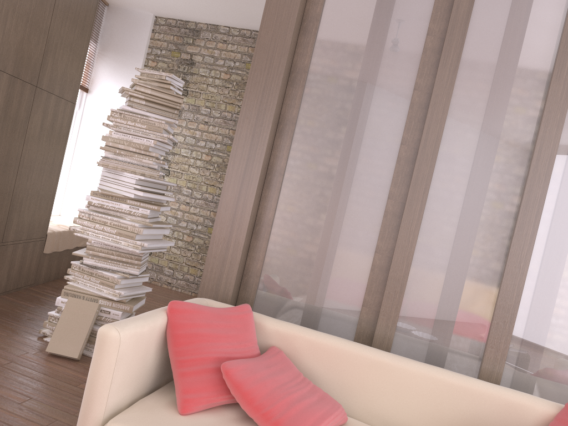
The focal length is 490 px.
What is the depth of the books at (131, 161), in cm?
373.3
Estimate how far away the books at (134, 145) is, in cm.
372.0
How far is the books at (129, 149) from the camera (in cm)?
371.4
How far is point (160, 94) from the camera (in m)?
3.69
